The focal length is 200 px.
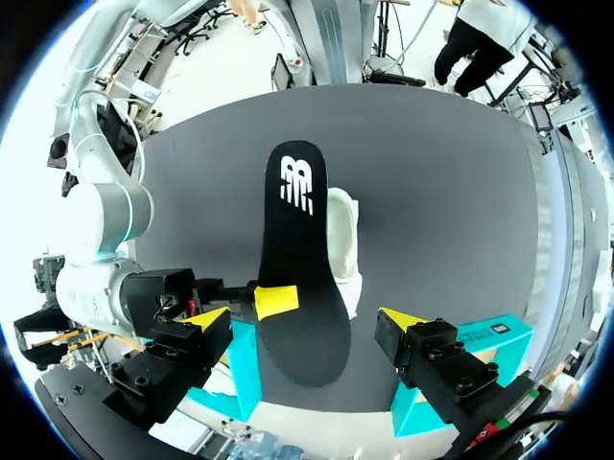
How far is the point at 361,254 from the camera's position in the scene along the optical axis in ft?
1.458

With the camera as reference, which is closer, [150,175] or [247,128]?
[247,128]

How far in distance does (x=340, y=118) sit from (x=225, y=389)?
852mm

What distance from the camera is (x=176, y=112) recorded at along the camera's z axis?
153.5 cm

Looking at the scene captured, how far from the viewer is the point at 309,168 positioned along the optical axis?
0.607 feet

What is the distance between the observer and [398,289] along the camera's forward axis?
42.7 centimetres

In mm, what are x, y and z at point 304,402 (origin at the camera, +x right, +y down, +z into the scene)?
(-3, 528, 479)

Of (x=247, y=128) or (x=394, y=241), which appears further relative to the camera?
(x=247, y=128)

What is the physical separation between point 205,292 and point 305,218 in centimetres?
11.4

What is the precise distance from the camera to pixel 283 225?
0.179 metres

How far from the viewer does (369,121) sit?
431 millimetres

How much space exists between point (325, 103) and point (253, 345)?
68.3cm

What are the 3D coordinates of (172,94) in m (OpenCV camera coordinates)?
(-1.588, -1.676, 1.580)

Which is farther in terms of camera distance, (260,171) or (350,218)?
(260,171)

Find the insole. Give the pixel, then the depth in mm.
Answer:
(298,278), 178 mm

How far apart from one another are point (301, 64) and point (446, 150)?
0.952 m

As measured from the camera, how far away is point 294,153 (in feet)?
0.614

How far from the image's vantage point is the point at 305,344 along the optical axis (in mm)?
177
